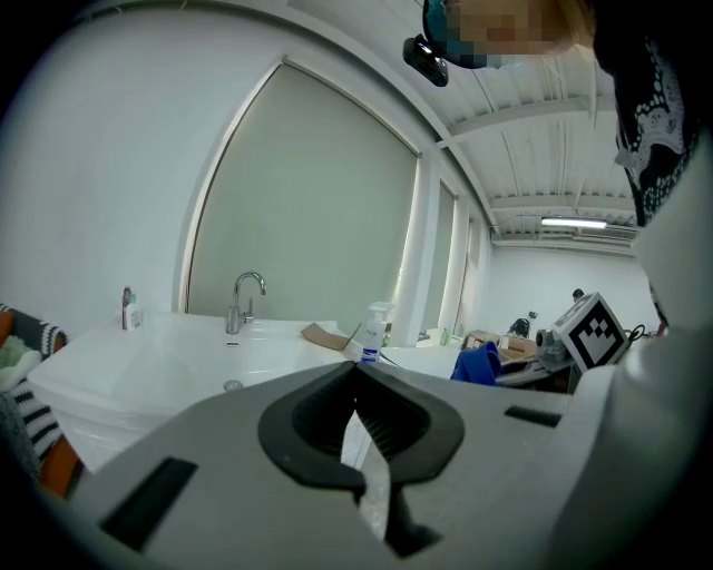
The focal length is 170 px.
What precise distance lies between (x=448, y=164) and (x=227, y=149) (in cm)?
237.2

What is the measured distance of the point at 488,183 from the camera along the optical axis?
6.960 feet

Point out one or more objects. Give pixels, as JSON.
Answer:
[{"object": "sink", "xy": [178, 356]}]

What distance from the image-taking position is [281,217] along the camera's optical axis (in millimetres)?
868

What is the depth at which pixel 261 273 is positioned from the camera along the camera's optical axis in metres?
0.840

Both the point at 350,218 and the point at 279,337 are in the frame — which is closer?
the point at 279,337

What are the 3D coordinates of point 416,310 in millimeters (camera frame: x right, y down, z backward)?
(566, 256, -1543)

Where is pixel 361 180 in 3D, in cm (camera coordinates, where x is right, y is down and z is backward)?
(3.7, -79.7, -118.4)

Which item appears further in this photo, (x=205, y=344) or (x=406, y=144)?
(x=406, y=144)

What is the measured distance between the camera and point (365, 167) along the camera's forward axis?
1193mm

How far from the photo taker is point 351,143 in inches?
42.41

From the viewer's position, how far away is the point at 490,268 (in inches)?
134.99

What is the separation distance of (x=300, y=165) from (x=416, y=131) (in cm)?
139.3

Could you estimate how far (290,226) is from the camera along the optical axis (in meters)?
0.908

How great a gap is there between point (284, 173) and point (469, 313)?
11.035 ft

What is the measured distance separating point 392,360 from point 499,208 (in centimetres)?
339.8

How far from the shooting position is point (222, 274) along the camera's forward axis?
0.713 meters

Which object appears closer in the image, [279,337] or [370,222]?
[279,337]
